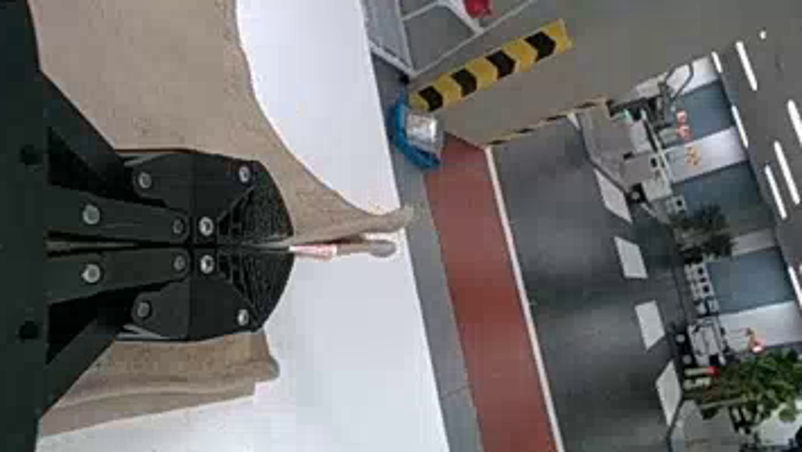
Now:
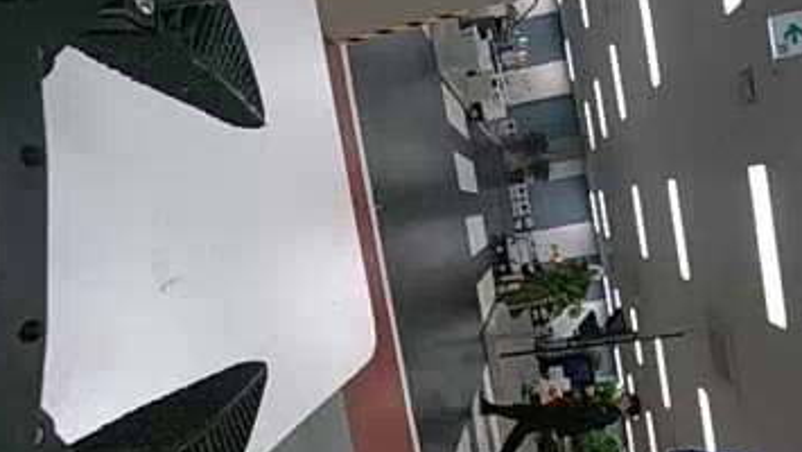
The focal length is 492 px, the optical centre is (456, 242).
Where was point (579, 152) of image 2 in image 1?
[767, 222]
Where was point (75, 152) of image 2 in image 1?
out of view
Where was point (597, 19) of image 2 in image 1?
[767, 78]
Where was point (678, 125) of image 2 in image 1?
out of view
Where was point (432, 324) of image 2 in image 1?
[604, 427]
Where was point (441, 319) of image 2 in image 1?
[614, 424]
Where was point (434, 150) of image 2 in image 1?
[592, 237]
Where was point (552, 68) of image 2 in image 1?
[720, 138]
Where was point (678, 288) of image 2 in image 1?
out of view
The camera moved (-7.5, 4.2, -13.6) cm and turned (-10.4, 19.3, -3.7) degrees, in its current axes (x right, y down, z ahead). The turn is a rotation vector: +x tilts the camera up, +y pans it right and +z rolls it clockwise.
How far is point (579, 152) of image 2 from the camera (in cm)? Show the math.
In image 1: (767, 222)
Lens distortion: small
Without the rotation = (767, 222) rotated by (10.4, -19.3, 3.7) degrees = (576, 152)
Shift in x = 576 − 579 = -3 px, too small to triangulate
Depth by eye ≈ 1019.6 cm
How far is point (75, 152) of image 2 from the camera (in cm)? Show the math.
In image 1: out of view, so can't triangulate
Depth by eye ≈ 25.7 cm
